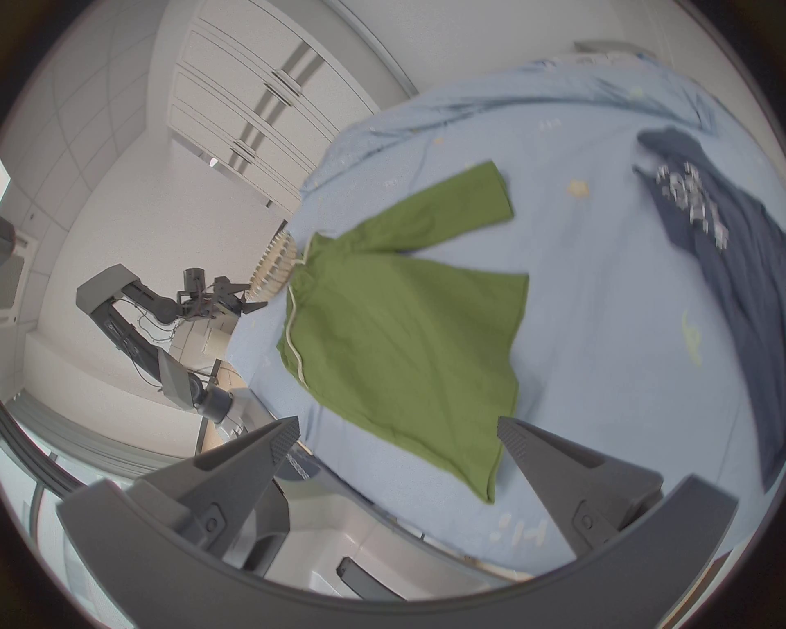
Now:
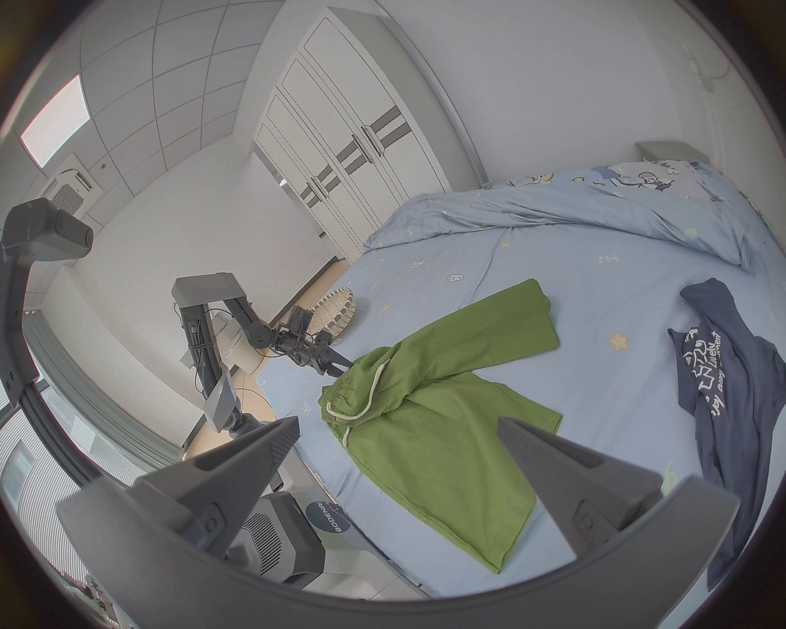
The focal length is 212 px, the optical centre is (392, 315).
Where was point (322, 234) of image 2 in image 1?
[268, 203]
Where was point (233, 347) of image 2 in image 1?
[206, 344]
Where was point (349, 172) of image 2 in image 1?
[271, 123]
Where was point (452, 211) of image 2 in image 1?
[380, 126]
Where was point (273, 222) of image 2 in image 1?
[211, 204]
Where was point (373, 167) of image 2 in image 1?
[294, 110]
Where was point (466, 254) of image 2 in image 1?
[399, 160]
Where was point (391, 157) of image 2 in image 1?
[311, 95]
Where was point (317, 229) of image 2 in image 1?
[261, 199]
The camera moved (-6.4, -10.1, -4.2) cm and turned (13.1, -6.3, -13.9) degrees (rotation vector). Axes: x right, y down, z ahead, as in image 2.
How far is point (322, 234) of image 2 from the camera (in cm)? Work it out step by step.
Match in image 1: (268, 203)
Lens distortion: too large to triangulate
Estimated depth ≈ 364.5 cm
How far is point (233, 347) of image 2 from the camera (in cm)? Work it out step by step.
Match in image 1: (206, 344)
Lens distortion: too large to triangulate
Estimated depth ≈ 212.2 cm
